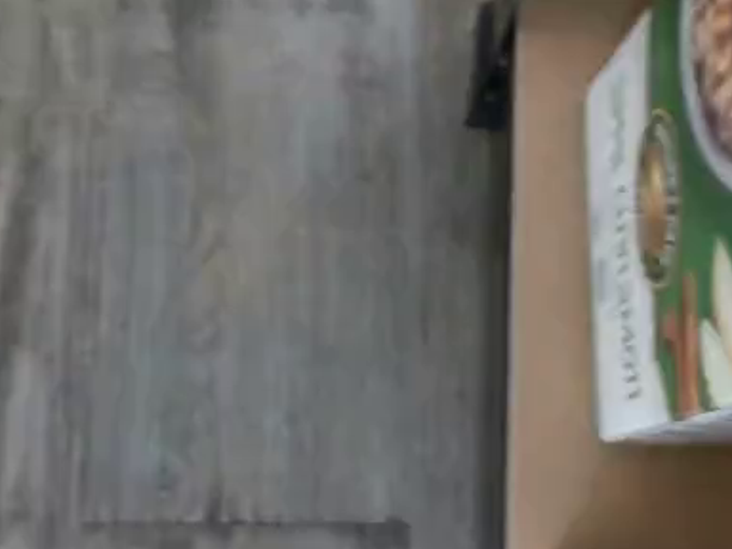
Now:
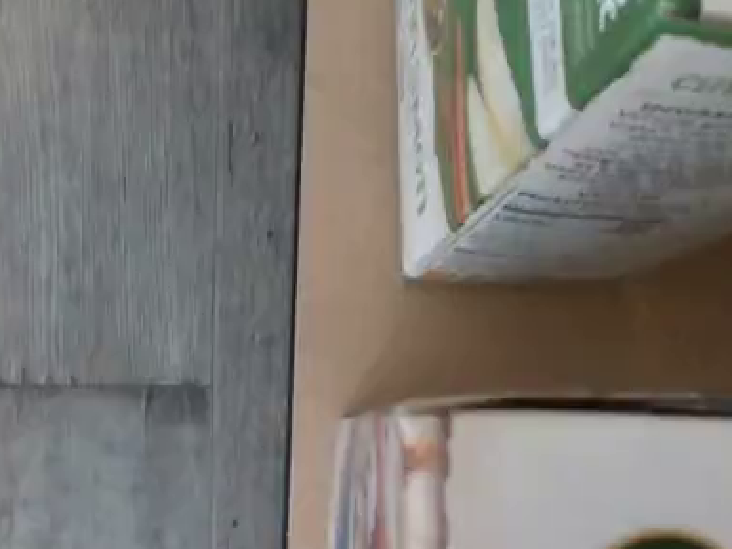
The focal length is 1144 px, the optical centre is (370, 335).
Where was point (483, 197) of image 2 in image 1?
[716, 407]
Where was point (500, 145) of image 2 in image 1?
out of view
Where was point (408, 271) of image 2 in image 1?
[608, 436]
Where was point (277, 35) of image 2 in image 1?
[461, 228]
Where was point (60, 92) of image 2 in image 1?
[284, 277]
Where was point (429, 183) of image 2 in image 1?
[645, 380]
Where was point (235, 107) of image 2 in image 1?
[427, 288]
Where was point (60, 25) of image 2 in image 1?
[284, 223]
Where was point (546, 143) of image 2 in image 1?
out of view
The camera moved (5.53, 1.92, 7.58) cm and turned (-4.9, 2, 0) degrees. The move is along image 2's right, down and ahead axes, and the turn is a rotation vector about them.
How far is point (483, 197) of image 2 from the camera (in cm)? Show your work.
In image 1: (716, 407)
Lens distortion: small
With the camera's turn undone = (716, 407) rotated by (4.9, -2, 0) degrees = (672, 309)
Parallax in x = 672 - 483 = 189 px
Pixels from centre = 672 - 370 = 302 px
Depth = (focal length * move right - pixels from centre * move ahead) / parallax = (1144 * 5.53 - 302 * 7.58) / 189 = (6326.32 - 2289.16) / 189 = 4037.16 / 189 = 21.4 cm
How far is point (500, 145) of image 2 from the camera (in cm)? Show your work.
In image 1: out of view, so can't triangulate
Depth by eye: about 19.6 cm
